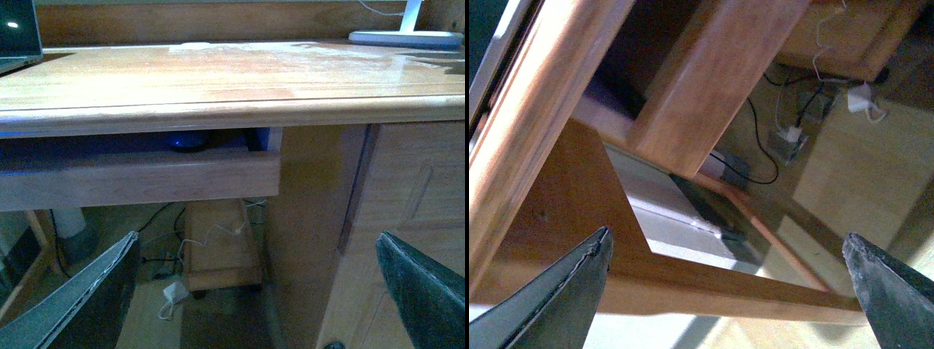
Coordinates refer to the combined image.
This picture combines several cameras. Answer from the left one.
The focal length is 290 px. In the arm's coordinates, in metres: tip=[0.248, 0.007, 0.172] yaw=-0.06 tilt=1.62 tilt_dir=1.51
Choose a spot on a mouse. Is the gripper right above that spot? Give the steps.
Mouse: at (187, 140)
Spot straight below the gripper: (255, 268)
Offset right in the picture ≈ -0.055 m
Offset up in the picture ≈ 0.197 m
Picture right, in the arm's axes = (cos(yaw), sin(yaw)) = (cos(-0.06), sin(-0.06)) = (0.998, -0.060)
Picture up, in the arm's axes = (-sin(yaw), cos(yaw)) = (0.060, 0.998)
Move = offset right × picture right + offset up × picture up = -0.055 × (0.998, -0.060) + 0.197 × (0.060, 0.998) = (-0.043, 0.200) m
Target = tip + move = (0.248, 0.007) + (-0.043, 0.200) = (0.205, 0.207) m
Distance to move = √((-0.043)² + 0.200²) = 0.205 m
Lined up (within 0.02 m)? 0.205 ≥ 0.02, so no
